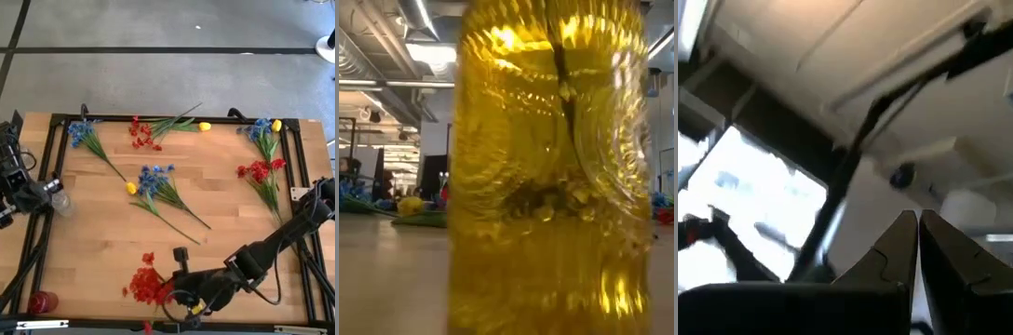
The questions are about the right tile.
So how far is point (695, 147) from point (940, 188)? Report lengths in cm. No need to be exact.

271cm

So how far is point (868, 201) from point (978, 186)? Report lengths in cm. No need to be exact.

139cm

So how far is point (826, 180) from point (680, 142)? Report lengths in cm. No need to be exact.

154cm

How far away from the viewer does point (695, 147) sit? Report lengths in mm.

3301mm

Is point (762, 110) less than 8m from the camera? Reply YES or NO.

YES

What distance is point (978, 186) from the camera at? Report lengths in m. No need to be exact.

3.12m

